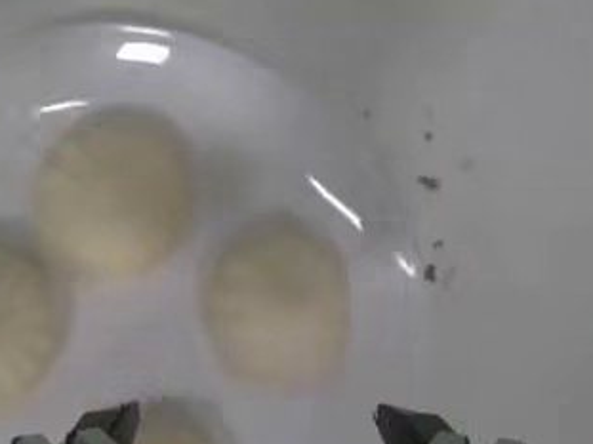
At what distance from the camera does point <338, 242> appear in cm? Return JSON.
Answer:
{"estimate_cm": 36.2}
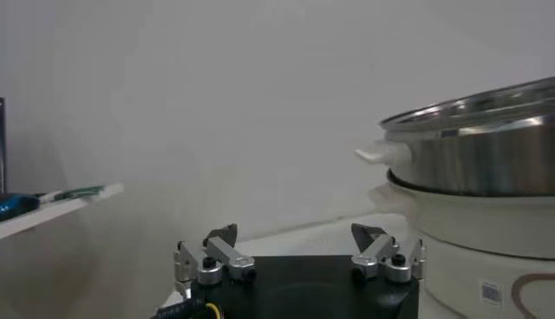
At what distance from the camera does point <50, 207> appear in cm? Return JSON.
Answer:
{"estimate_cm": 44.7}
